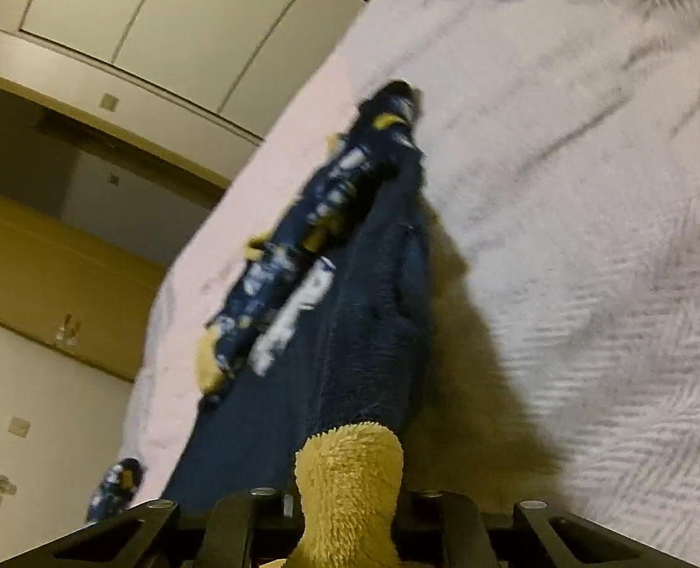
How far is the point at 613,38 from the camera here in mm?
233

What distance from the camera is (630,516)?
119mm

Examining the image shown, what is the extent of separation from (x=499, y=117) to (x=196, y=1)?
2042 millimetres

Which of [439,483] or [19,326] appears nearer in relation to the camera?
[439,483]

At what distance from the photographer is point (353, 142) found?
1.590 feet

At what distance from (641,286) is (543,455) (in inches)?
3.08

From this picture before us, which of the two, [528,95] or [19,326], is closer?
[528,95]

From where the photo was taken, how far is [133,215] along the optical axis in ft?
10.447

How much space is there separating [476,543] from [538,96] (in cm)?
29.0

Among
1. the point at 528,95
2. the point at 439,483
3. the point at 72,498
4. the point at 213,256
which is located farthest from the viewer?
the point at 72,498

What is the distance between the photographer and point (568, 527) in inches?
2.84

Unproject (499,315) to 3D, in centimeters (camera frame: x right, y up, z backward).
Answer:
(7.5, -1.4, -22.4)

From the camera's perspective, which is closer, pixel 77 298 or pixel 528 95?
pixel 528 95

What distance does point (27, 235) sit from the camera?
7.175 ft

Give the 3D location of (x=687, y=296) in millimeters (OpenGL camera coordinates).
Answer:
(122, 1, -137)

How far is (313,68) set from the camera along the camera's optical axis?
2003 mm

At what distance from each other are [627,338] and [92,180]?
3.558 metres

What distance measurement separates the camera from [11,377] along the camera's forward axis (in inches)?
68.19

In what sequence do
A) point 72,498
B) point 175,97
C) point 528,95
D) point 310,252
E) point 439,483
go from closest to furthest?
point 439,483, point 528,95, point 310,252, point 72,498, point 175,97

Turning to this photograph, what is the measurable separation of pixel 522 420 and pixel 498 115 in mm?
223

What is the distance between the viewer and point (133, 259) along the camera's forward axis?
8.253 ft

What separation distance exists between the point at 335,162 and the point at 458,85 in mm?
157

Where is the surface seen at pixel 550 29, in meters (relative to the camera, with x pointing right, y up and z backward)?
(0.152, 0.205, -0.301)
